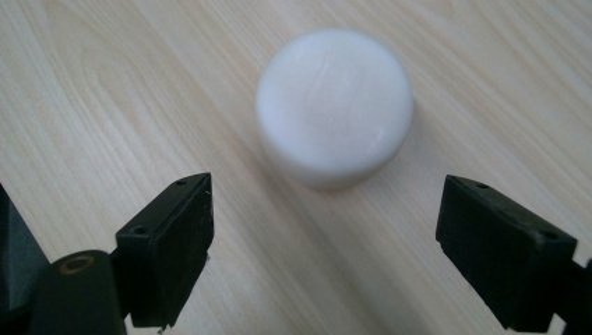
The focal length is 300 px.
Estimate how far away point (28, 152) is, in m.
0.152
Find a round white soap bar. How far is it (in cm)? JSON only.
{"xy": [335, 95], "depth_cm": 11.7}
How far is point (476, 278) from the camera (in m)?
0.077
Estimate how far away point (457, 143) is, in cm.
14.9
